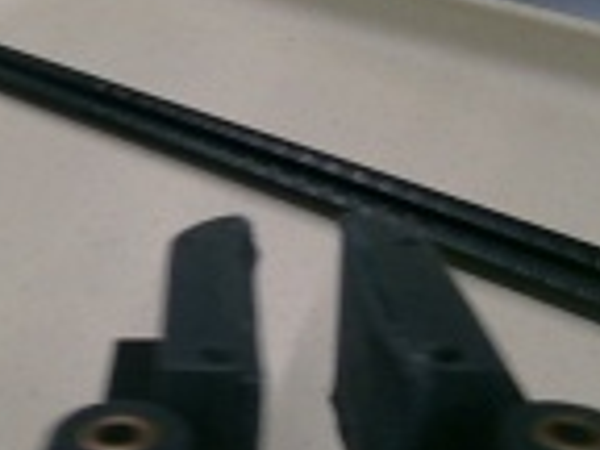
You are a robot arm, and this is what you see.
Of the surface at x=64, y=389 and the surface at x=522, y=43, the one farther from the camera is the surface at x=522, y=43.
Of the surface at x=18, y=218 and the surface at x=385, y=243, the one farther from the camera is the surface at x=18, y=218.
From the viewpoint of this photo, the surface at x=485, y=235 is 15.3 cm away.
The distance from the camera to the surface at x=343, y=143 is 16.4 cm.
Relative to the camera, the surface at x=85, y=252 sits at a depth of 14.9 cm.
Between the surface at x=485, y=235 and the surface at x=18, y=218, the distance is 7.9 cm.
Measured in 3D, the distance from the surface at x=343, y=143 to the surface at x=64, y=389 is 6.6 cm.
